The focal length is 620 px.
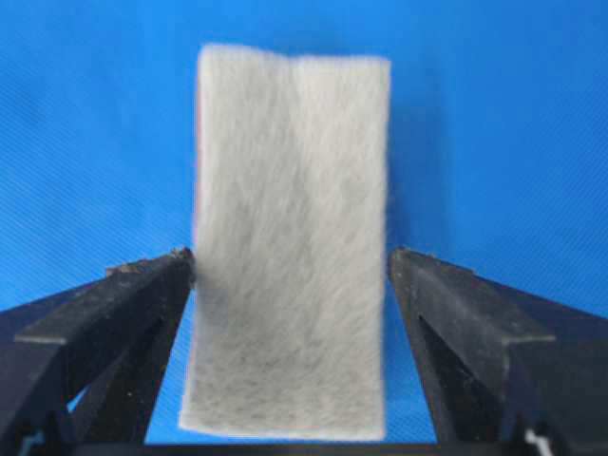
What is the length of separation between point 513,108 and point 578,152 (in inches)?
1.04

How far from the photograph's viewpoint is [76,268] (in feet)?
0.679

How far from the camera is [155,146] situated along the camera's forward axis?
212 mm

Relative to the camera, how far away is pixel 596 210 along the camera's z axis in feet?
0.682

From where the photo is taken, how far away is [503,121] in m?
0.213

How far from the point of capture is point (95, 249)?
0.681ft

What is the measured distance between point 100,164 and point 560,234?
15.8 cm

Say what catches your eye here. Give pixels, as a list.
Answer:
- sponge (290,237)

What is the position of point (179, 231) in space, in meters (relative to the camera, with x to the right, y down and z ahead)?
(-0.041, -0.002, 0.208)

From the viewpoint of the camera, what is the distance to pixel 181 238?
208mm

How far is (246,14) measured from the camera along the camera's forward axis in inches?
8.61

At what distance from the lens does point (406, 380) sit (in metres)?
0.201

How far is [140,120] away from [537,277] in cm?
14.5

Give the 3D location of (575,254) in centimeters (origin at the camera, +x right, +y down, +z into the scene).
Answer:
(9.2, 0.6, 20.6)

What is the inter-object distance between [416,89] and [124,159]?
103mm
